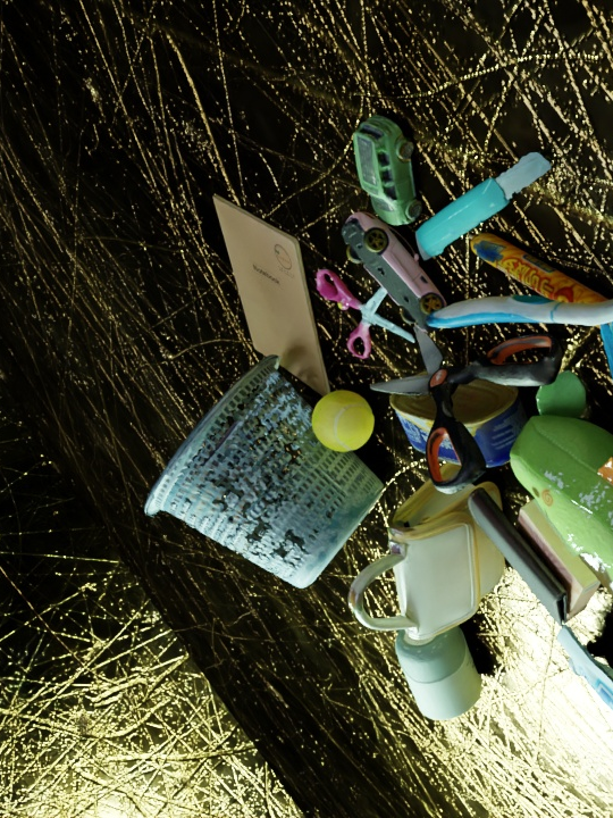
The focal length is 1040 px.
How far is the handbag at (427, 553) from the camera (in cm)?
99.9
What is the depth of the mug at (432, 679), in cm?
125.5
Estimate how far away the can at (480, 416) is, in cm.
90.2
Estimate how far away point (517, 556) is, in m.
0.905
